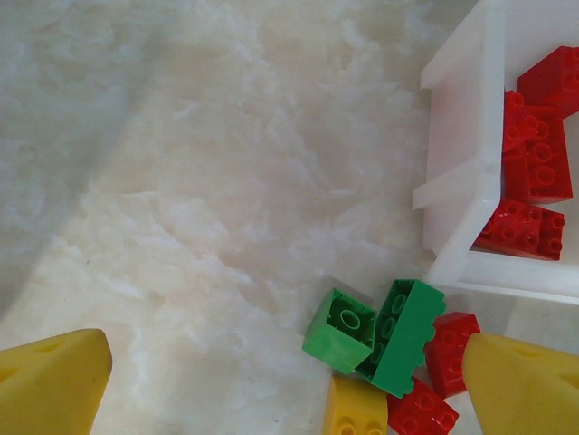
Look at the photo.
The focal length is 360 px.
Turning the picture 90 degrees anticlockwise into portrait, which half would hold the red lego at (421, 412), the bottom or top? -> Top.
If you had to nudge the yellow brick at (356, 408) into the gripper's reach, which direction, right or left, in the camera frame would you nudge it? -> Left.
Suppose the gripper picks items starting from the bottom of the frame and working up. Which of the green lego at (338, 339) or the yellow brick at (356, 408) does it pick second? -> The green lego.
Using screen coordinates where y increases downward, is the dy needed to move a cursor from the green lego at (338, 339) to the yellow brick at (356, 408) positive or negative? -> Positive.
